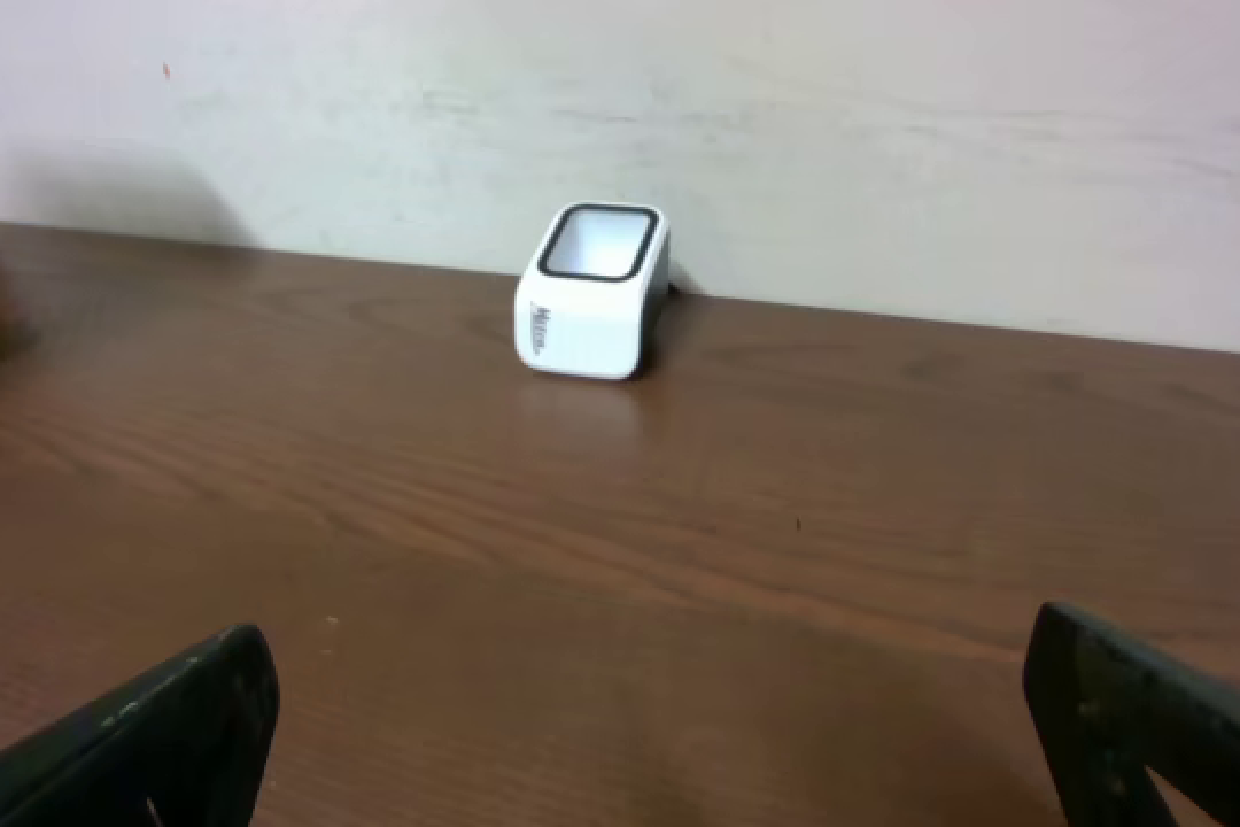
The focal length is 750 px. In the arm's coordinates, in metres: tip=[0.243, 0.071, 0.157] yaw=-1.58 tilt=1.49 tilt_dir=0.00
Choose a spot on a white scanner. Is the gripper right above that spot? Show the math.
White scanner: at (593, 283)
Where the gripper would land: below the picture
Error right in the picture ≈ -0.034 m
Error up in the picture ≈ 0.393 m
Picture right, in the arm's axes = (cos(yaw), sin(yaw)) = (cos(-1.58), sin(-1.58)) = (-0.009, -1.000)
Picture up, in the arm's axes = (-sin(yaw), cos(yaw)) = (1.000, -0.009)
Move = error right × picture right + error up × picture up = -0.034 × (-0.009, -1.000) + 0.393 × (1.000, -0.009) = (0.393, 0.030) m
Goal = tip + move = (0.243, 0.071) + (0.393, 0.030) = (0.636, 0.101) m
Length of the move = √(0.393² + 0.030²) = 0.394 m
Lined up (within 0.02 m)? 0.394 ≥ 0.02, so no
